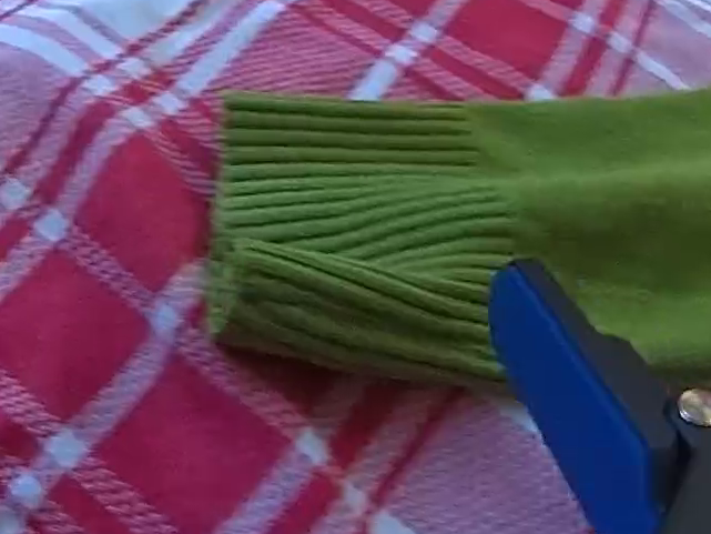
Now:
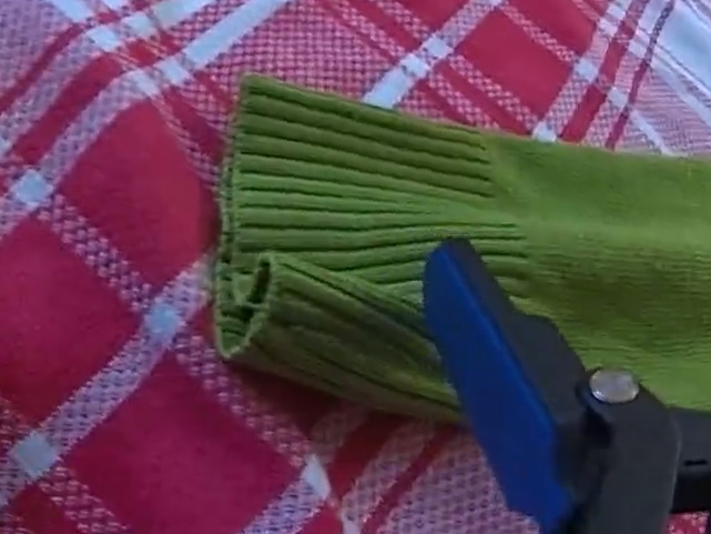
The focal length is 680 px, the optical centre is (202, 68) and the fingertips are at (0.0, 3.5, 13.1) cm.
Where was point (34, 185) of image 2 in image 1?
[54, 222]
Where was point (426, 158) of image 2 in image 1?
[407, 139]
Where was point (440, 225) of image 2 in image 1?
[422, 199]
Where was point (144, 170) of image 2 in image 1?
[138, 193]
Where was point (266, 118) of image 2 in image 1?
[244, 129]
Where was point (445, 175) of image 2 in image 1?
[427, 153]
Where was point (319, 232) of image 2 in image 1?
[301, 223]
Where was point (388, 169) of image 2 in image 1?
[368, 156]
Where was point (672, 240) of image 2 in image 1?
[684, 174]
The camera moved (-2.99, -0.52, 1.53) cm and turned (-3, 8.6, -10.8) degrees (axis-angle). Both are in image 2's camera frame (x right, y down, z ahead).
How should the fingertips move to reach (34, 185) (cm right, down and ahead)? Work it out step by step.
In image 1: (54, 222)
Lens distortion: small
Without the rotation = (54, 222) rotated by (3, -8.6, 10.8) degrees = (-79, 150)
Shift in x = -79 - 34 = -113 px
Pixels from centre = -79 - 202 = -281 px
Depth = (focal length * move right - pixels from centre * move ahead) / shift = (680 * (-2.99) - (-281) * 1.53) / (-113) = (-2033.2 - (-429.93)) / (-113) = -1603.27 / (-113) = 14.2 cm
Right of the camera = (x - centre x) * depth / focal length = (34 - 202) * 14.2 / 680 = -3.5 cm
Down from the camera = (y - centre y) * depth / focal length = (185 - 68) * 14.2 / 680 = 2.4 cm
From the fingertips = (right, down, depth) - fingertips = (-3.5, 2.4, 14.2) - (0.0, 3.5, 13.1) = (-3.5, -1.1, 1.1) cm
Would closing now pinch that exact spot? maybe
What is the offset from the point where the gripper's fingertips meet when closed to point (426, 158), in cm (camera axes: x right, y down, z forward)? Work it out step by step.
In image 1: (407, 139)
Lens distortion: small
Without the rotation = (407, 139) rotated by (3, -8.6, 10.8) degrees = (287, 128)
Shift in x = 287 - 426 = -139 px
Pixels from centre = 287 - 202 = 85 px
Depth = (focal length * move right - pixels from centre * move ahead) / shift = (680 * (-2.99) - 85 * 1.53) / (-139) = (-2033.2 - 130.05) / (-139) = -2163.25 / (-139) = 15.6 cm
Right of the camera: about 5.4 cm
Down from the camera: about 2.1 cm
From the fingertips = (right, down, depth) - fingertips = (5.4, 2.1, 15.6) - (0.0, 3.5, 13.1) = (5.4, -1.4, 2.5) cm
Would closing now pinch that exact spot? no
